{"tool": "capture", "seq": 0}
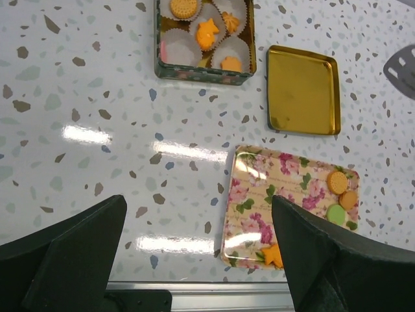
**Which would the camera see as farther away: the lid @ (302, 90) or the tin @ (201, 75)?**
the lid

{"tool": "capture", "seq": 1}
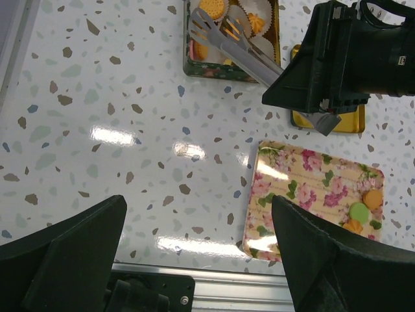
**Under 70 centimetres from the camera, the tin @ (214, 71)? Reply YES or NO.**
YES

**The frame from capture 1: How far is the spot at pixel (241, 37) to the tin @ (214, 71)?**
about 11.2 centimetres

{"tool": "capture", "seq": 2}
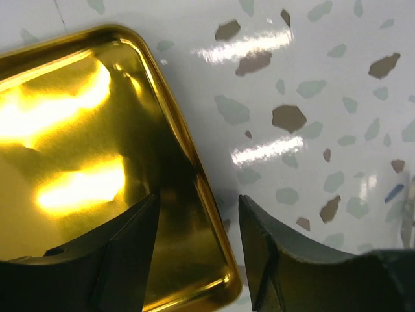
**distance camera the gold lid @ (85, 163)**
about 14.0 centimetres

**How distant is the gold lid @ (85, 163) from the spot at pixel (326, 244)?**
about 16.6 centimetres

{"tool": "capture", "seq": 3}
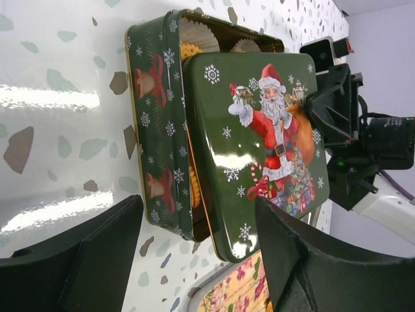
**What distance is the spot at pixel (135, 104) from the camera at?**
about 19.7 centimetres

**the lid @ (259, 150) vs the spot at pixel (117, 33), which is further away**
the lid @ (259, 150)

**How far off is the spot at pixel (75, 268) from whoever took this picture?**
about 7.4 centimetres

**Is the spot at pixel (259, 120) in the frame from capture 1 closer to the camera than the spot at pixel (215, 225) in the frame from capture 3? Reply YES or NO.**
NO

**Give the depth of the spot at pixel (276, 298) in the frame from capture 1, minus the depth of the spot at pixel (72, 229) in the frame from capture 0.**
36.3 centimetres

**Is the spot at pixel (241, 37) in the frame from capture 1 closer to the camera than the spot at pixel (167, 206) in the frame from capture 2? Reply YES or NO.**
NO

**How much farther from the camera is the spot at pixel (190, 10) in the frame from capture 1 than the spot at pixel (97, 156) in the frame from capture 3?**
24.7 centimetres

